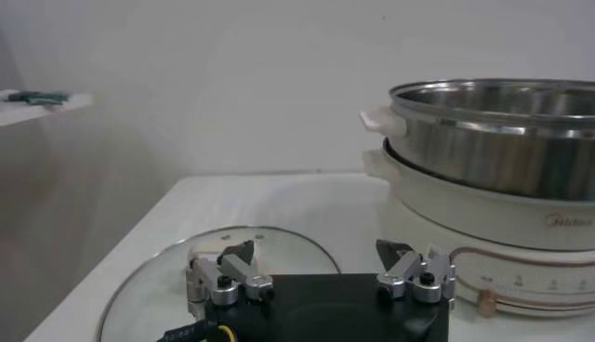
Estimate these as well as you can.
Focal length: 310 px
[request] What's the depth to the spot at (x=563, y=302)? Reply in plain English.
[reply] It's about 30 cm away.
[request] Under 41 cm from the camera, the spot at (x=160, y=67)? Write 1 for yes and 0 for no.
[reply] 0
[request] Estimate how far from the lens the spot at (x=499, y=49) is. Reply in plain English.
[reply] Maybe 61 cm.
